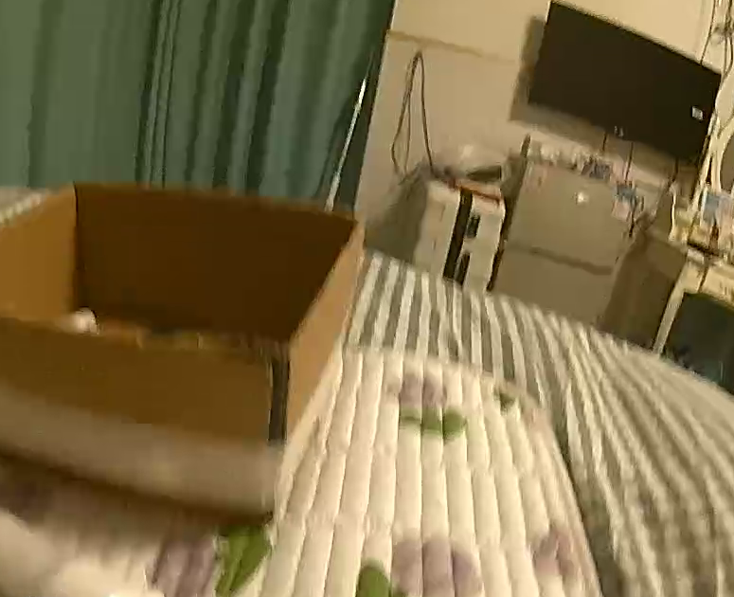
depth margin the spot at pixel (635, 481) over the spot at pixel (37, 377) = 9 cm
point-to-point distance the spot at pixel (635, 481)–the spot at pixel (82, 515) = 33 cm
distance camera to the spot at pixel (483, 345) = 50 cm
the spot at pixel (378, 187) depth from viewpoint = 228 cm
the spot at pixel (725, 361) depth estimate = 216 cm
the spot at pixel (93, 41) depth value = 173 cm
